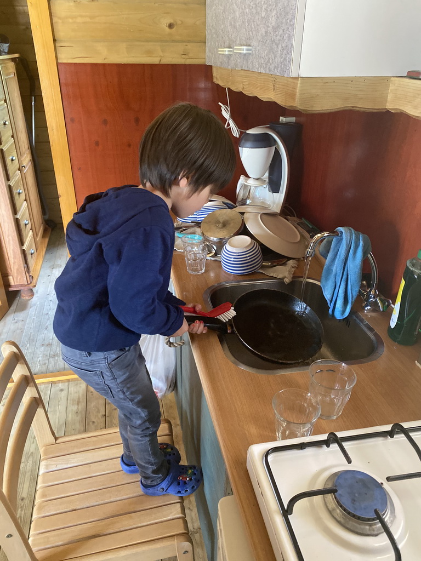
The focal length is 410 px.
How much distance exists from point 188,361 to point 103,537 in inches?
20.6

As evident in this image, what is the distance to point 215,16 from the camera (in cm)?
143

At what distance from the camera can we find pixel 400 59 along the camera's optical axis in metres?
0.82

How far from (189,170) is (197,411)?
2.31 feet

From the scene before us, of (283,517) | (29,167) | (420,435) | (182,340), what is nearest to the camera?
(283,517)

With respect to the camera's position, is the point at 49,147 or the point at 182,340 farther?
the point at 49,147

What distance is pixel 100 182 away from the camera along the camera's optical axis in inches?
72.9

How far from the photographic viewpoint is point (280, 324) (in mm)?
1187

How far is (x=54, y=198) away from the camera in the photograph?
391 centimetres

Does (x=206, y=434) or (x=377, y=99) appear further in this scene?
(x=206, y=434)

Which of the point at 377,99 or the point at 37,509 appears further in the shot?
the point at 37,509

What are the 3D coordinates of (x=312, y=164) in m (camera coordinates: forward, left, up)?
(1.54, -0.39, 0.44)

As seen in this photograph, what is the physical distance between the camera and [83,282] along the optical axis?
36.6 inches

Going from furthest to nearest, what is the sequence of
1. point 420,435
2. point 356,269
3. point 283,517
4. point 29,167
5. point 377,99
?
point 29,167 > point 356,269 > point 377,99 > point 420,435 > point 283,517

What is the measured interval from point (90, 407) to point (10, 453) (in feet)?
3.43

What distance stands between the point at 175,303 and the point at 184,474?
1.89 ft

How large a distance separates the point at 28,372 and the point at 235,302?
0.58m

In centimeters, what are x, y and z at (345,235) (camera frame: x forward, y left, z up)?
(104, -34, 12)

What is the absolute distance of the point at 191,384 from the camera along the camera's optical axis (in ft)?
4.24

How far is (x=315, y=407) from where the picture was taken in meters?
0.79

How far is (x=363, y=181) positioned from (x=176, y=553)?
112cm

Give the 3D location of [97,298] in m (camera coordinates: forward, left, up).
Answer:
(0.95, 0.26, -0.04)

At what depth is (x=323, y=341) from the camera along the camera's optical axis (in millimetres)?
1162
